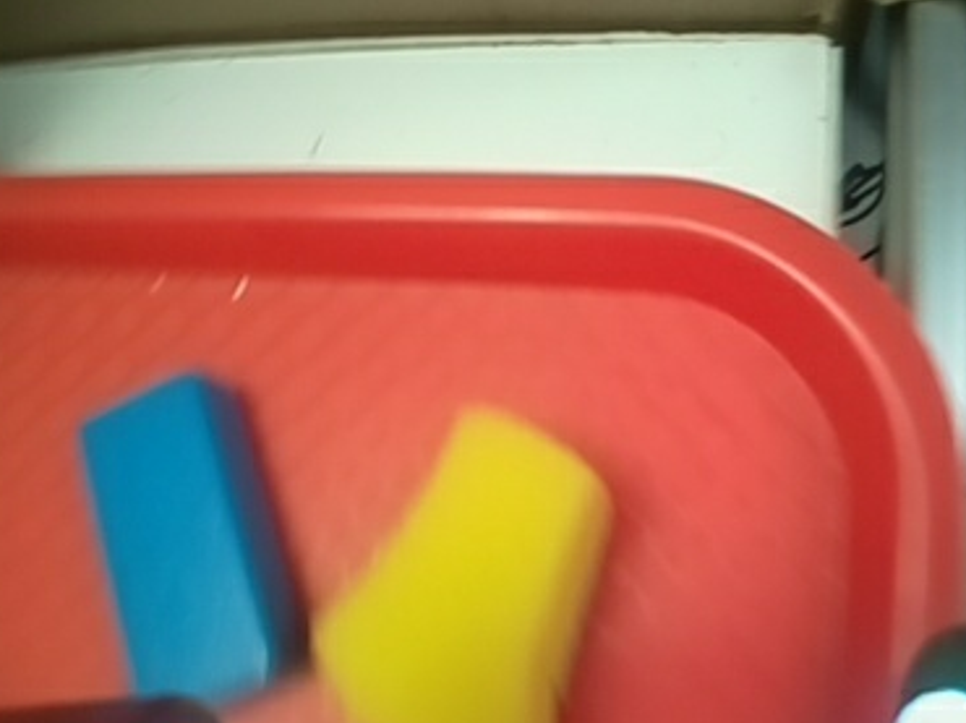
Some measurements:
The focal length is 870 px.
Would a 1.3 centimetres slot accommodate the blue rectangular block @ [191, 541] widthwise? Answer in JSON.

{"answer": false}

